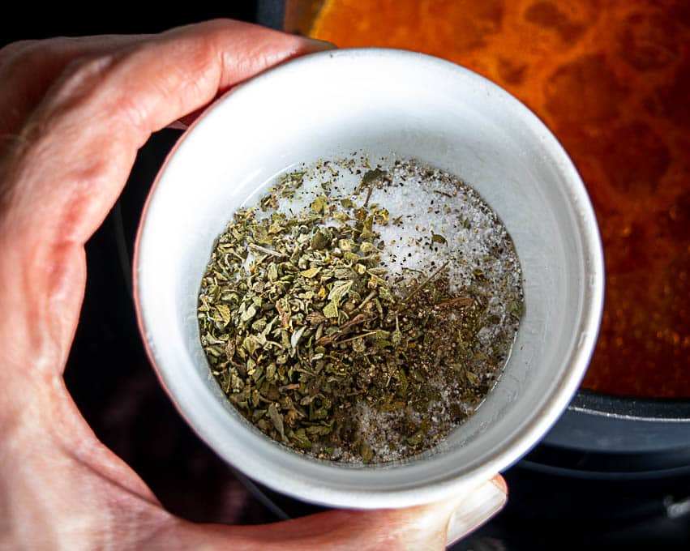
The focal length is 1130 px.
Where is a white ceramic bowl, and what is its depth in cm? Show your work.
Pixel: (377, 126)
Endpoints: (163, 168), (594, 337)
Apparent size = √((594 - 163)² + (337 - 168)²) = 463 px
True size ≈ 9.1 cm
Distance from the camera = focal length × true size / apparent size = 1130 × 9.1 / 463 = 22.2 cm
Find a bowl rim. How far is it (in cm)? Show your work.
Pixel: (512, 443)
Endpoints: (362, 508), (479, 77)
Apparent size = √((479 - 362)² + (508 - 77)²) = 447 px
True size ≈ 8.3 cm
Distance from the camera = focal length × true size / apparent size = 1130 × 8.3 / 447 = 21.0 cm
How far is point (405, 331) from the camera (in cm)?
24.0
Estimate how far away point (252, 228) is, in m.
0.246
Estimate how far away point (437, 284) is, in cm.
24.3
